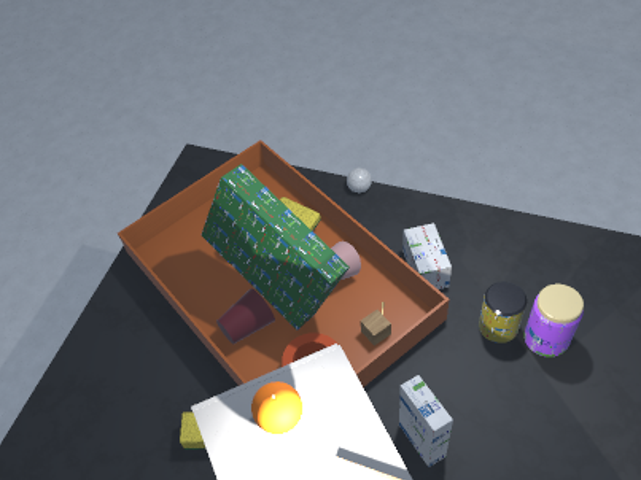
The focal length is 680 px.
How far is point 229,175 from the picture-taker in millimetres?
1253

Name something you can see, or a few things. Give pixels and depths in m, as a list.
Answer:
- box (423, 420): 1.082 m
- cup (245, 317): 1.321 m
- can (501, 312): 1.245 m

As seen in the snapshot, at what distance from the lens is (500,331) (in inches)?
50.80

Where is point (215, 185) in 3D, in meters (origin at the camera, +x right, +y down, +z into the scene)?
(-0.247, -0.129, 1.588)

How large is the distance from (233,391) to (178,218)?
0.687 m

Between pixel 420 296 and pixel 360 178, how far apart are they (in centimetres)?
31.4

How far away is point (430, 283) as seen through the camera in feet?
4.376

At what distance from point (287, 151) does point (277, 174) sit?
1.340 metres

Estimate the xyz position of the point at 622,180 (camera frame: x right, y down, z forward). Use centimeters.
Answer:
(115.6, -22.8, 271.1)

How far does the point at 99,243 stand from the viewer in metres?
2.732

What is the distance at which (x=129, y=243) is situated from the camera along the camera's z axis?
1.453m

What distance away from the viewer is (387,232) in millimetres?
1509

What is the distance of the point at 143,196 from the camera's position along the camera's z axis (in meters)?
2.869

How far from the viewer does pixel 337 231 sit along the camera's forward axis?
4.984ft
